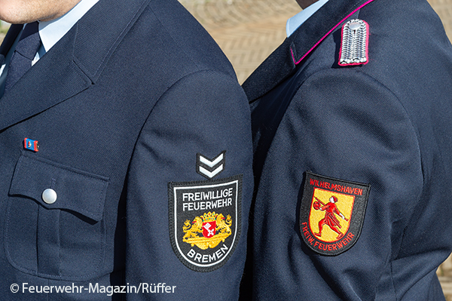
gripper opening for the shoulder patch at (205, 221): 2.7 inches
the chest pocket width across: 4.8 inches
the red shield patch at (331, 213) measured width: 2.8 inches
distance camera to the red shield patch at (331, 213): 27.2 inches
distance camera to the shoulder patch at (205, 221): 27.9 inches
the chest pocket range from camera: 28.8 inches
